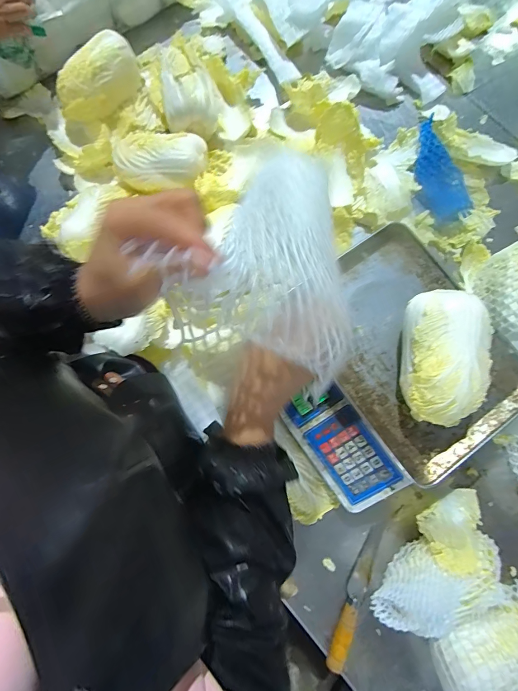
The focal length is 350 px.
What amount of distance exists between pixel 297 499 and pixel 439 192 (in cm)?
61.4

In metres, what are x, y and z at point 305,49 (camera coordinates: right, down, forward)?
(0.103, -0.655, 0.770)

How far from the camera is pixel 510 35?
0.766 metres

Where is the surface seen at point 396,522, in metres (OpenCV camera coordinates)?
(0.220, 0.284, 0.559)

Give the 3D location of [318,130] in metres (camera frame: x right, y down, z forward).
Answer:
(0.109, -0.392, 0.636)

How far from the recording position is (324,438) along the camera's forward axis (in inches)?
20.92

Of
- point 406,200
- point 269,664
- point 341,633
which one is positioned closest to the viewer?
point 269,664

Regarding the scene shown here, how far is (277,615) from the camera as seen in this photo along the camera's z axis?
27.6 centimetres

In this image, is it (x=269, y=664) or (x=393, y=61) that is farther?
(x=393, y=61)

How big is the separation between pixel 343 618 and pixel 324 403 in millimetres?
318

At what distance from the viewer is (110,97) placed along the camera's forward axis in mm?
672

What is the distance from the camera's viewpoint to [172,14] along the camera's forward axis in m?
0.778

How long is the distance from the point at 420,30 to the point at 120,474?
904 millimetres

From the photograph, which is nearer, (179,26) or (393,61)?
(393,61)

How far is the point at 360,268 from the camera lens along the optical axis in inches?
21.21

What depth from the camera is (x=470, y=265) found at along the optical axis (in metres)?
0.645

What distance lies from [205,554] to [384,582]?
357 millimetres

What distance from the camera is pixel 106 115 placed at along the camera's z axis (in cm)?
69.4

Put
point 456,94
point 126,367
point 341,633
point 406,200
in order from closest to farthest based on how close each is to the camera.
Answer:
1. point 126,367
2. point 341,633
3. point 406,200
4. point 456,94

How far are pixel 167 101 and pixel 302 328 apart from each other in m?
0.582

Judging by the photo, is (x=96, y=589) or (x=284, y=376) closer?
(x=96, y=589)

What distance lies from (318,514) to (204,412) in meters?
0.241

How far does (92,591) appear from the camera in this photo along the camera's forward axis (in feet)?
0.538
